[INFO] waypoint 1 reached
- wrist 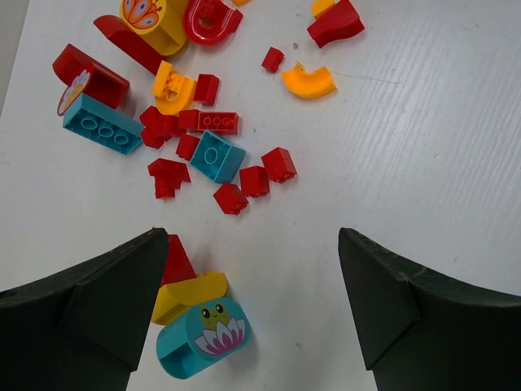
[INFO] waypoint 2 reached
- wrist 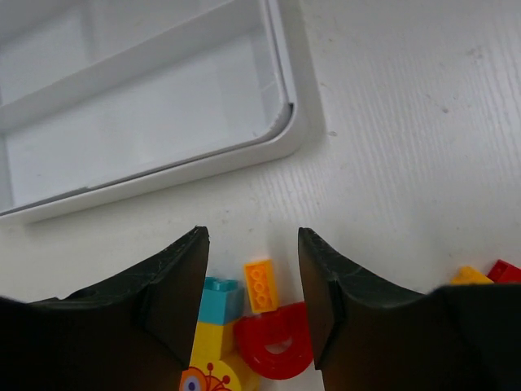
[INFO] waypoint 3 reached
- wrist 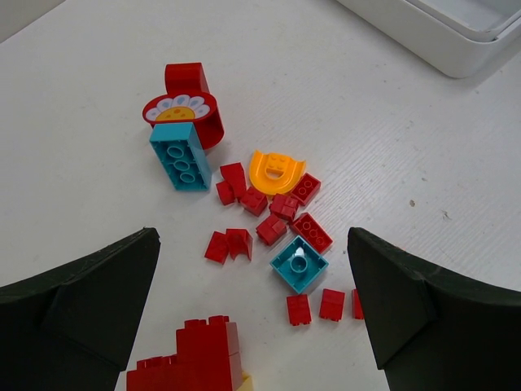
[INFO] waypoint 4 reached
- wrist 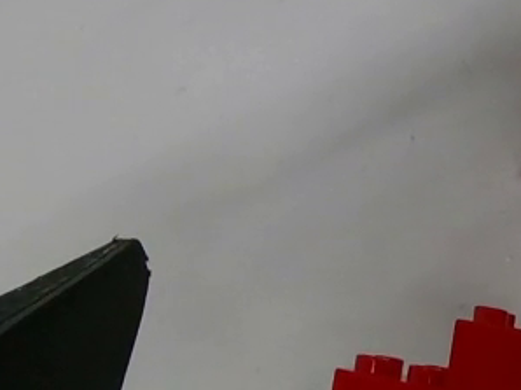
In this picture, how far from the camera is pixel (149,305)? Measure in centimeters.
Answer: 30.3
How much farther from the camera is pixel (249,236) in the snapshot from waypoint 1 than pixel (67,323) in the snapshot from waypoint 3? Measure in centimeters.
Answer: 16.6
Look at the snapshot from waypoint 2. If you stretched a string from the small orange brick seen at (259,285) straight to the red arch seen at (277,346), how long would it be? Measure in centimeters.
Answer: 3.8
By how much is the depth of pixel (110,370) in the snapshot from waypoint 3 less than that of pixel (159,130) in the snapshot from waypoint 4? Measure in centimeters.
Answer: 21.6
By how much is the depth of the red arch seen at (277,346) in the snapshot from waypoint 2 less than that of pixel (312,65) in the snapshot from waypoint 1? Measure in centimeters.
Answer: 3.7
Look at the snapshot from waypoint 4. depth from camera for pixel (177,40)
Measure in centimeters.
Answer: 33.0
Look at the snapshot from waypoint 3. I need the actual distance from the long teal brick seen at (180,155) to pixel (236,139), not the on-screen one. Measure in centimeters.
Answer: 7.0
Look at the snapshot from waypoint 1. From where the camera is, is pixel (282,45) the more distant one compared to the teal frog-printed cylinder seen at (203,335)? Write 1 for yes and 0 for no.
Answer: 1
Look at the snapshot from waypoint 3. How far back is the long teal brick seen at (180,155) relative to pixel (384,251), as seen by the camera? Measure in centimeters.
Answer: 14.7
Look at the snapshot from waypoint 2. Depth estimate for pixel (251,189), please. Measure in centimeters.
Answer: 21.2
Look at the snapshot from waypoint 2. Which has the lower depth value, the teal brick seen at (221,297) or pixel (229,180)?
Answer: teal brick seen at (221,297)
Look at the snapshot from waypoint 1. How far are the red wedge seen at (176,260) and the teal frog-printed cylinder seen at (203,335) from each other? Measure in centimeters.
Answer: 5.5
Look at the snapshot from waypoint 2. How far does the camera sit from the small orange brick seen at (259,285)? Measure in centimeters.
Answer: 20.0
